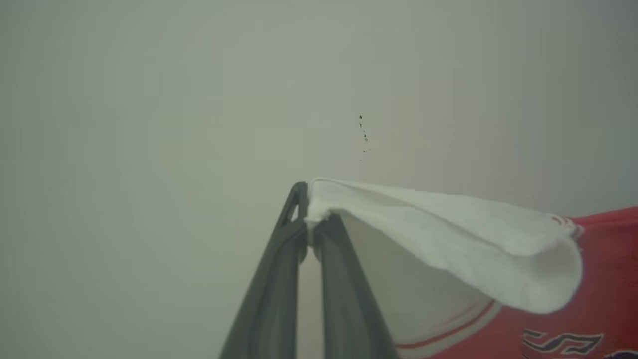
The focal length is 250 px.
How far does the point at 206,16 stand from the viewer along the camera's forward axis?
1.100ft
